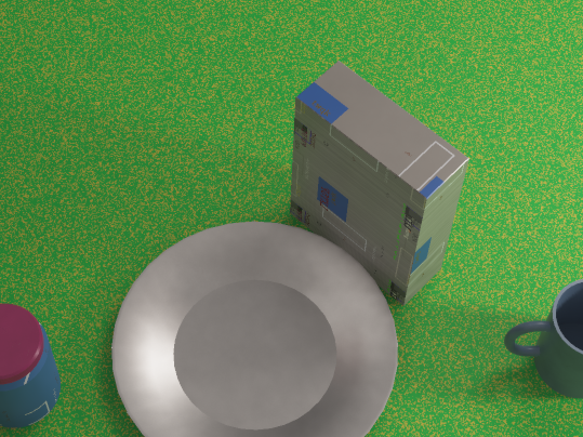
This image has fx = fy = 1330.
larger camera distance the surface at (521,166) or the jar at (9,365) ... The surface at (521,166)
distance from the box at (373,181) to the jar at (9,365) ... 35 cm
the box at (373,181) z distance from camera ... 117 cm
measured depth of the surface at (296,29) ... 147 cm
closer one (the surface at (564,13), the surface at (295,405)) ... The surface at (295,405)
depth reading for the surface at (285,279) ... 130 cm
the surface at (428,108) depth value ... 142 cm
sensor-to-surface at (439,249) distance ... 127 cm
